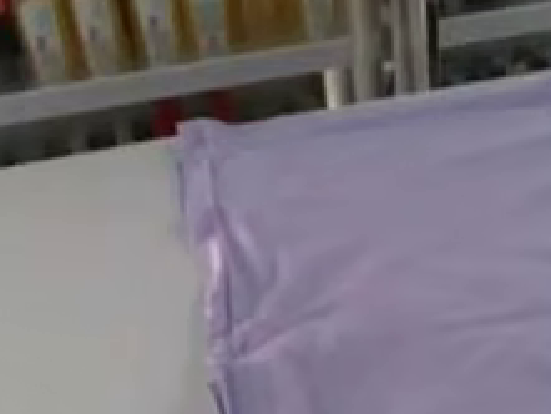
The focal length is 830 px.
the spot at pixel <175, 190> distance from viewpoint ... 51.9 centimetres
range to the spot at pixel <317, 260> ... 41.5 centimetres
depth reading for the spot at pixel <464, 367> ... 32.2 centimetres
the spot at pixel <464, 367> / the spot at pixel <175, 190> distance ... 25.1 centimetres
measured depth of the spot at pixel <13, 345> ... 37.7 centimetres
measured depth of the spot at pixel <280, 265> ... 41.7 centimetres
depth of the spot at pixel <512, 28> ... 117.6 centimetres
